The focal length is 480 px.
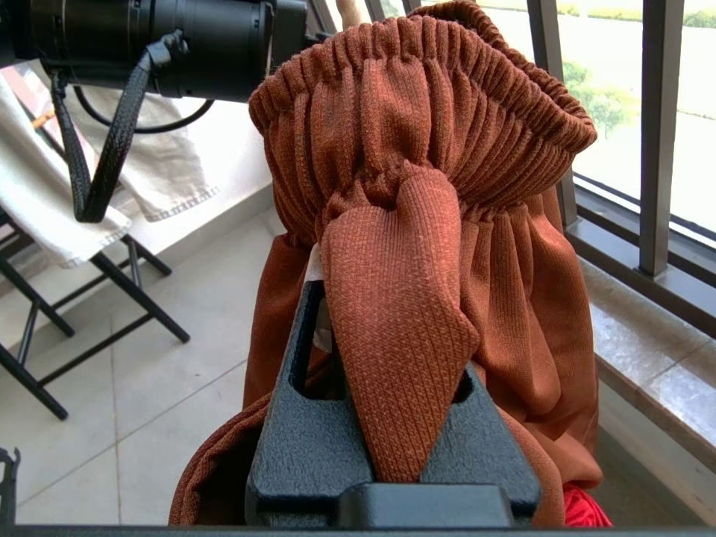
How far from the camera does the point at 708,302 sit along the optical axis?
1.720 feet

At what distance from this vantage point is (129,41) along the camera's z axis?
23.2 cm

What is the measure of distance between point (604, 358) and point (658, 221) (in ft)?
0.544

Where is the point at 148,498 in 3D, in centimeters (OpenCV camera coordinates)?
(-45.6, 50.2, 101.4)

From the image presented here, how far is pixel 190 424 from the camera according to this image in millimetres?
1127

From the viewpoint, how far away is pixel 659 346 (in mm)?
566

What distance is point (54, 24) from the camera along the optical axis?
0.225m

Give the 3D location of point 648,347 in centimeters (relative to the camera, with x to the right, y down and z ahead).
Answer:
(32.7, 8.9, 57.0)

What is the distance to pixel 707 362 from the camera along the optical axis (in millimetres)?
533

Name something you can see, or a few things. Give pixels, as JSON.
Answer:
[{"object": "pale cloth", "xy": [4, 180]}]

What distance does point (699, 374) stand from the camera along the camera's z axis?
0.528m

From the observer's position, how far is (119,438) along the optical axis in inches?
46.28
